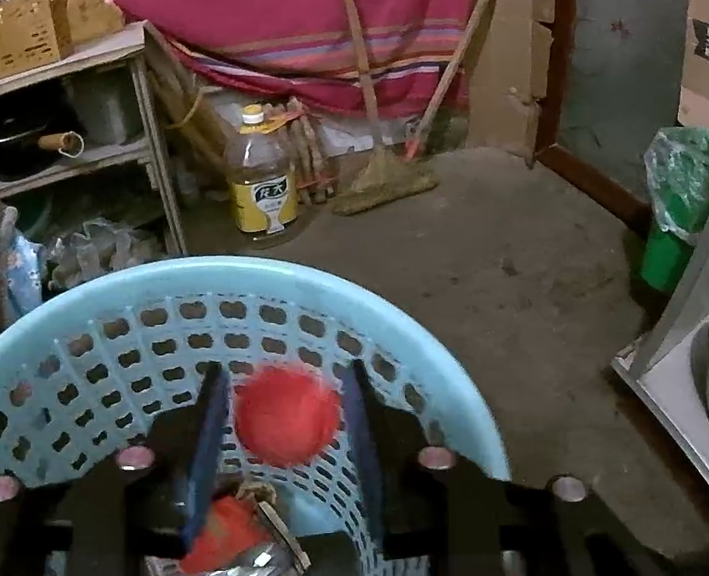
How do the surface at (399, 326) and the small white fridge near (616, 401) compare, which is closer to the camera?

This image doesn't seem to have a small white fridge in it.

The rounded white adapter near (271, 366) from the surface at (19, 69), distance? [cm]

I don't see any rounded white adapter in this image.

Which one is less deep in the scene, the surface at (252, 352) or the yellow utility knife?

I can't spot any yellow utility knife.

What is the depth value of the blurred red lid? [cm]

11.6 cm from the camera.

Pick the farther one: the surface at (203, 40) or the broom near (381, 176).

The broom near (381, 176) is further away.

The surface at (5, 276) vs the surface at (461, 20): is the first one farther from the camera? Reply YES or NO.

NO

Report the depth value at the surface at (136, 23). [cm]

Roughly 77.3 cm from the viewpoint.

